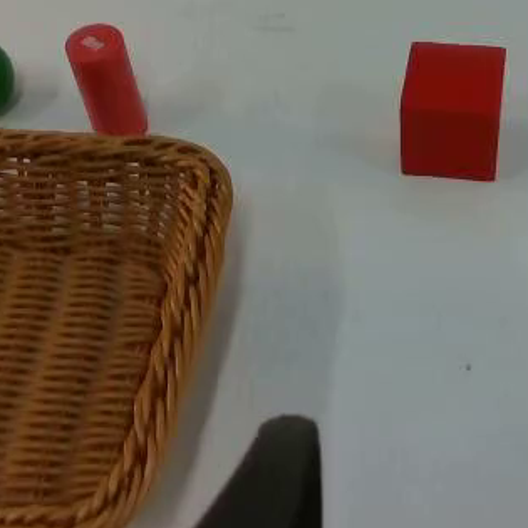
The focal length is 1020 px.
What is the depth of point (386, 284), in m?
0.48
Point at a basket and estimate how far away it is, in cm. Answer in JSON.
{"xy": [24, 275], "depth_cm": 47.7}
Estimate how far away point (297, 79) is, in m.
0.57
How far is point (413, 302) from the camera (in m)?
0.47
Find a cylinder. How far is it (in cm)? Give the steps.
Pixel: (99, 57)
Edge pixels: (79, 90), (133, 74)
Size in the image = sqrt((133 - 79)^2 + (90 - 74)^2) = 56 px
Physical size: about 2.8 cm
Depth = focal length * physical size / size in the image = 1020 * 2.8 / 56 = 51.0 cm
